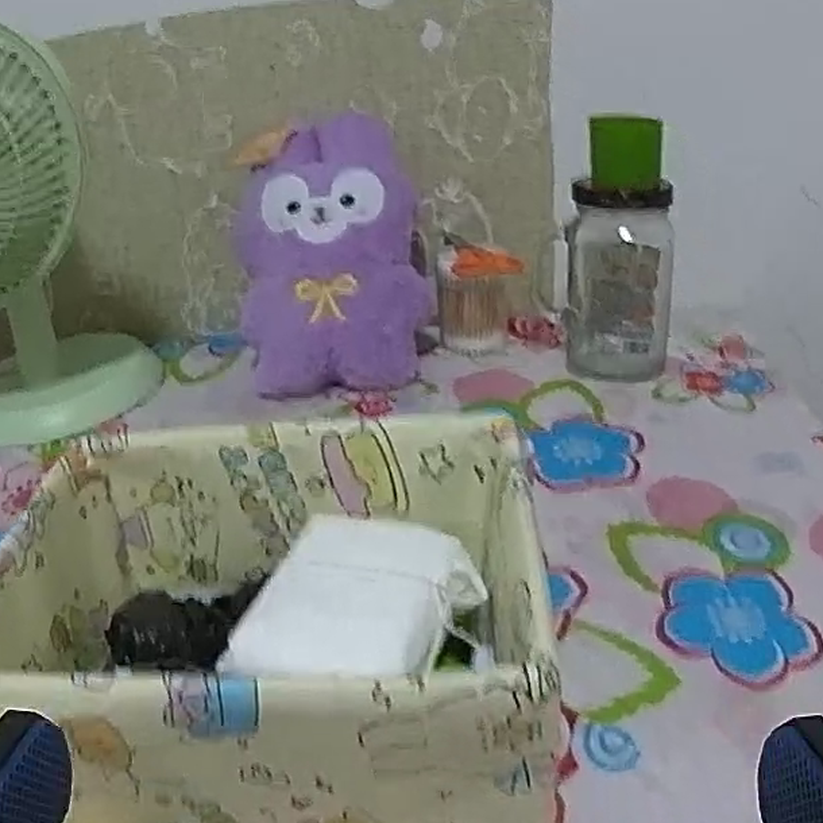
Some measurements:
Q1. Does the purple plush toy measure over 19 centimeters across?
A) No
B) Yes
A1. A) No

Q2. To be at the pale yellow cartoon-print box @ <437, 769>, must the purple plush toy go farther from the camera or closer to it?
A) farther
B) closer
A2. B) closer

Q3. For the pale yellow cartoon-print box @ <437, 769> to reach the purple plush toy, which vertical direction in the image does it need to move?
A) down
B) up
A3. B) up

